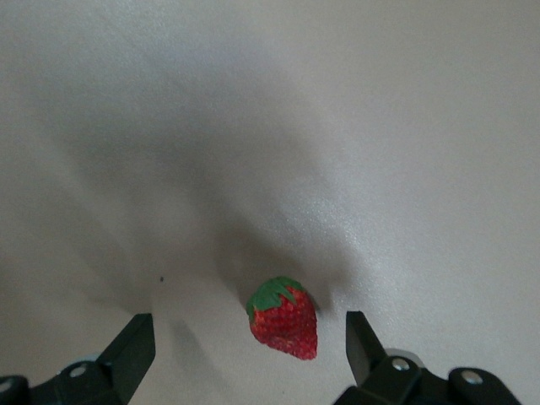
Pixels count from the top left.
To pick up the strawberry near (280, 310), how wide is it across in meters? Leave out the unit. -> 0.031
